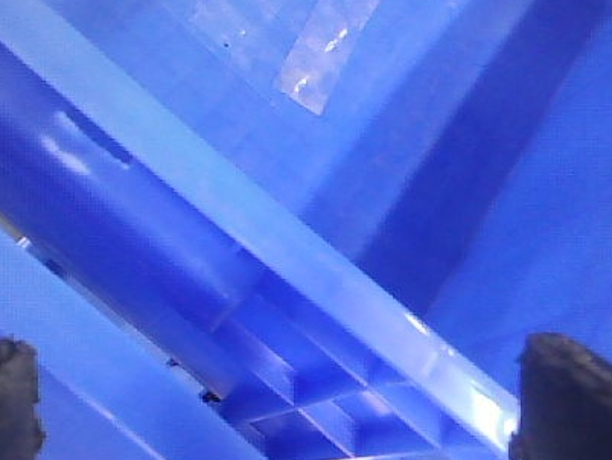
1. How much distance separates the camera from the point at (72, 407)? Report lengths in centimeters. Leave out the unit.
15.2
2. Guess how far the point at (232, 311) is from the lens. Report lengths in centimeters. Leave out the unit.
18.4
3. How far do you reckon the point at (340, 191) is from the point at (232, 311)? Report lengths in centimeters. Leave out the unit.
20.1
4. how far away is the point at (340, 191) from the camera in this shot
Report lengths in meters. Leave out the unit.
0.377
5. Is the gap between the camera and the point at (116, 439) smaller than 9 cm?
No
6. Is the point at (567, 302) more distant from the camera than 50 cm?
No
